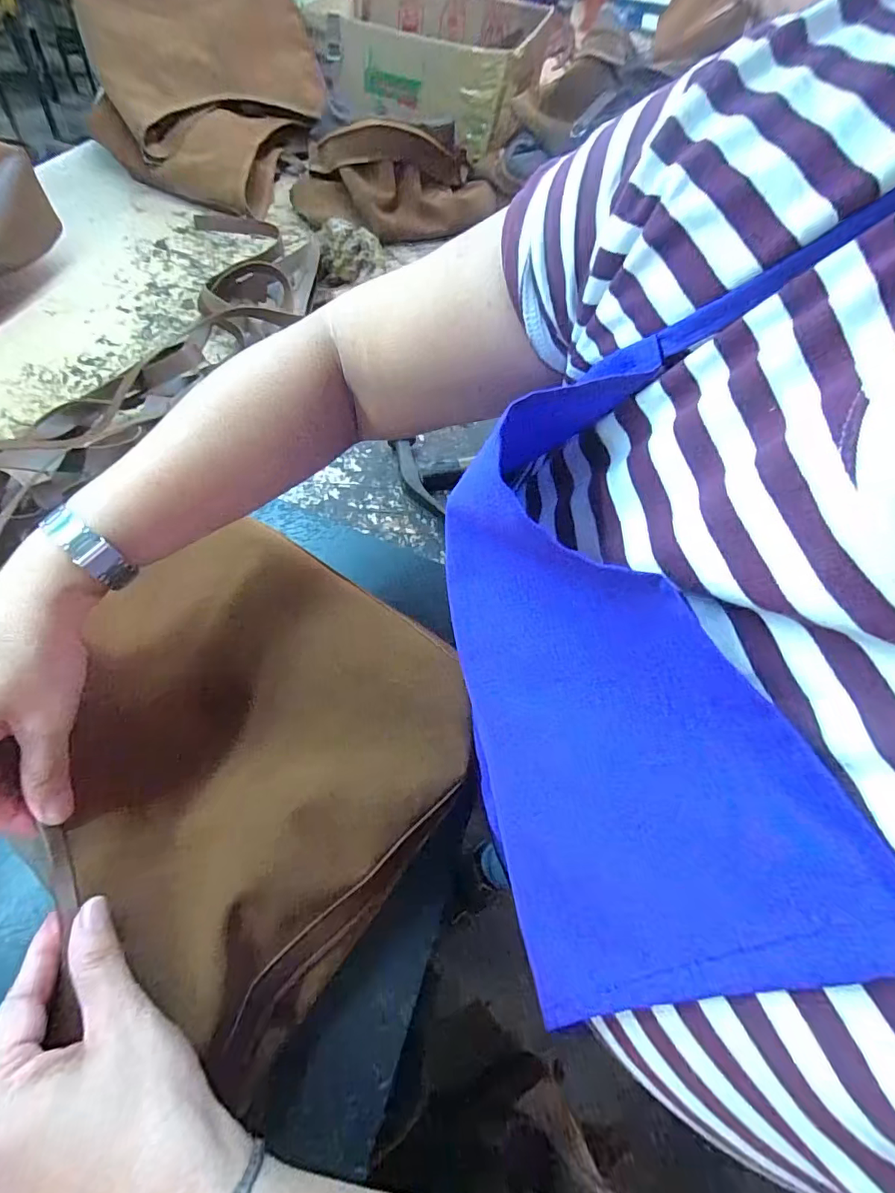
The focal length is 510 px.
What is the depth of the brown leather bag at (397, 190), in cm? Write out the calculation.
Edge pixels: (298, 177), (500, 207)
Physical size ~ 30.1 cm
Apparent size = sqrt((500 - 298)**2 + (207 - 177)**2) = 204 px
Distance = focal length * physical size / apparent size = 510 * 30.1 / 204 = 75.2 cm
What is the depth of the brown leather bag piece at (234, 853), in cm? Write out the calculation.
Edge pixels: (402, 612), (149, 997)
Physical size ~ 29.3 cm
Apparent size = sqrt((402 - 149)**2 + (997 - 612)**2) = 461 px
Distance = focal length * physical size / apparent size = 510 * 29.3 / 461 = 32.4 cm
